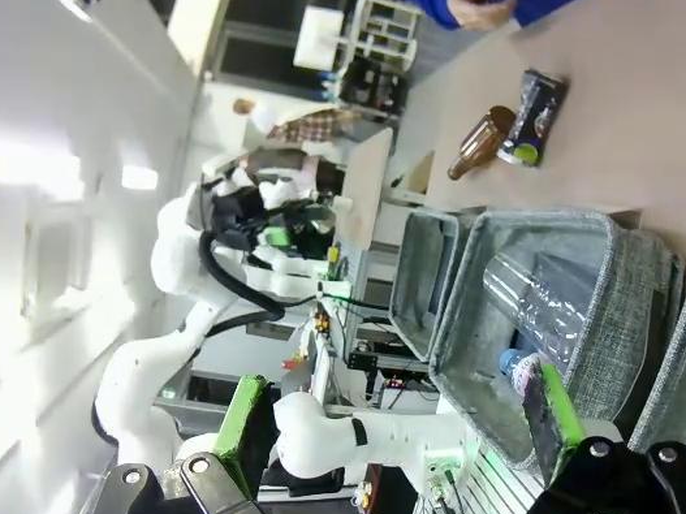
is the brown bottle thinner than 10 cm across
Answer:
Yes.
